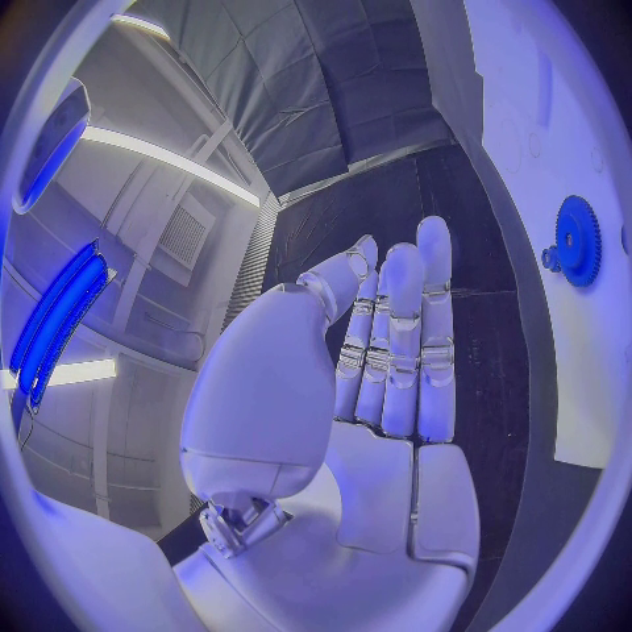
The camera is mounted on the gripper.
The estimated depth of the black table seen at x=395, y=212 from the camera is 30.4 in.
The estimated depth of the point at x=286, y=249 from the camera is 43.2 in.
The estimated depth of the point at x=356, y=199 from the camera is 36.7 in.
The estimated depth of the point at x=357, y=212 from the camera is 35.2 in.
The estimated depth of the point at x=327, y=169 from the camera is 41.9 in.
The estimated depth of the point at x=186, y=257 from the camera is 56.8 in.
